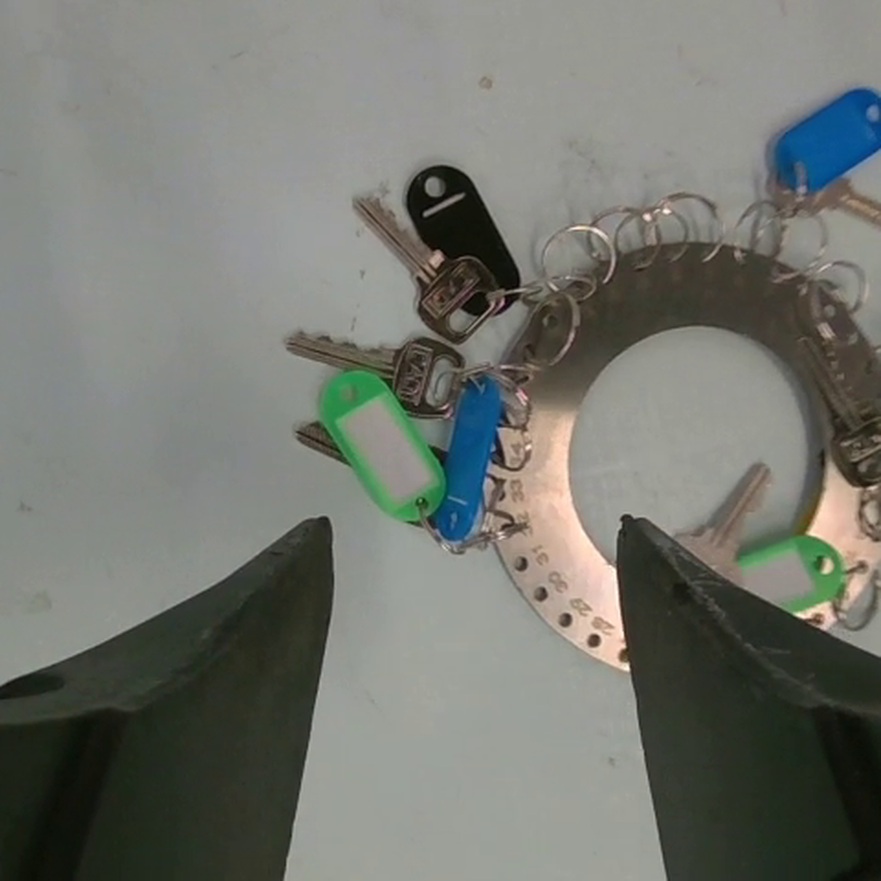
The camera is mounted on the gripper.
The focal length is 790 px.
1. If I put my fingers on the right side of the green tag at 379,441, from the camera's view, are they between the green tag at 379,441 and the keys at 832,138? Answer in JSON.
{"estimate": "yes"}
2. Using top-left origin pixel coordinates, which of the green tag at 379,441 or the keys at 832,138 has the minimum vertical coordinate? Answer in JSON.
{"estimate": "the keys"}
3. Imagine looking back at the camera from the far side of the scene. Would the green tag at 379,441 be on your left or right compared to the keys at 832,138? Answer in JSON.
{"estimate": "right"}
